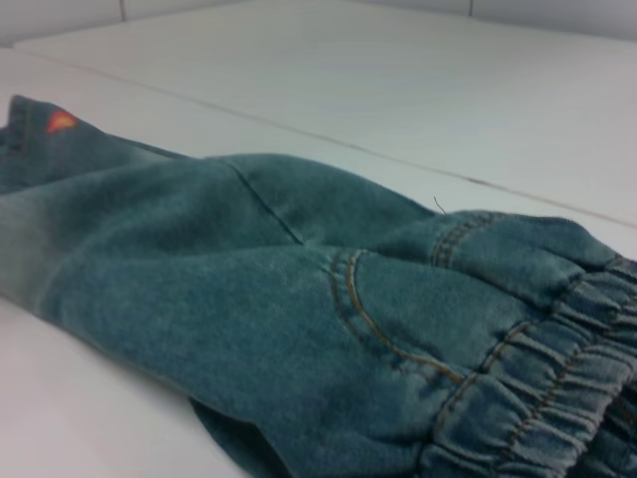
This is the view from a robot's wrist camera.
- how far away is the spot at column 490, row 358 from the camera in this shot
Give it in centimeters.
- It's roughly 21.8 centimeters from the lens.
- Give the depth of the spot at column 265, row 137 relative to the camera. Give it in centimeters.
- Roughly 53.3 centimeters.
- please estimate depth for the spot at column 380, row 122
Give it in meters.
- Depth: 0.569 meters.
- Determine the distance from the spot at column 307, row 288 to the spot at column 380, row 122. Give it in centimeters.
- About 34.9 centimeters apart.
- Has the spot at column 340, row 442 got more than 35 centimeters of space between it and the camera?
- No.
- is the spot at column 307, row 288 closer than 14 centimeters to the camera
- No.
